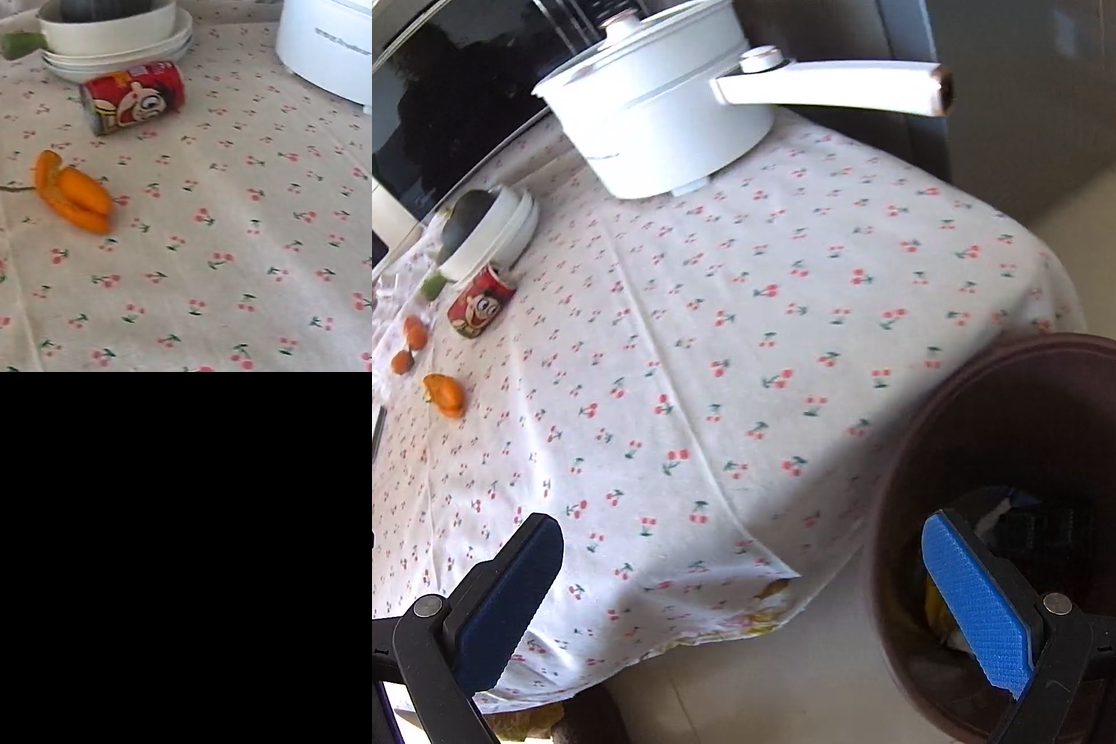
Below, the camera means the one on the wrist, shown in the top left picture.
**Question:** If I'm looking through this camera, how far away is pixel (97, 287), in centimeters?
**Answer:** Approx. 25.6 cm.

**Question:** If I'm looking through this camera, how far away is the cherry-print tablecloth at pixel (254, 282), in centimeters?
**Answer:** Approx. 26.9 cm.

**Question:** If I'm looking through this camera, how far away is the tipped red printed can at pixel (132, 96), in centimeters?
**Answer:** Approx. 35.6 cm.

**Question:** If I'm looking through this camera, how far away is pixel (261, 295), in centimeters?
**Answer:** Approx. 26.2 cm.

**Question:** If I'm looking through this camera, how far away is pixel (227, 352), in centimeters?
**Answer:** Approx. 22.9 cm.

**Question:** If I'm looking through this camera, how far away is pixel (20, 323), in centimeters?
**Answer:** Approx. 23.3 cm.

